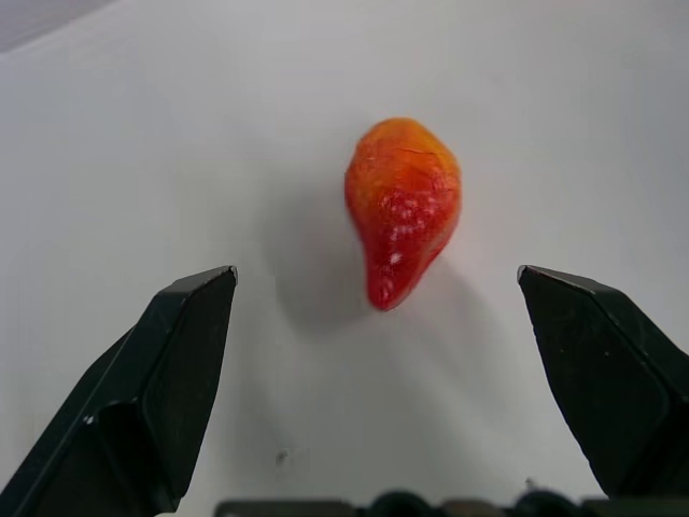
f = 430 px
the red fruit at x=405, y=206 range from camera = 0.145 meters
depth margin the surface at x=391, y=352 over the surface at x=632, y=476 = 0.096 meters
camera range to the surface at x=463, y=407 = 0.146 meters
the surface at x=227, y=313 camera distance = 0.097 meters
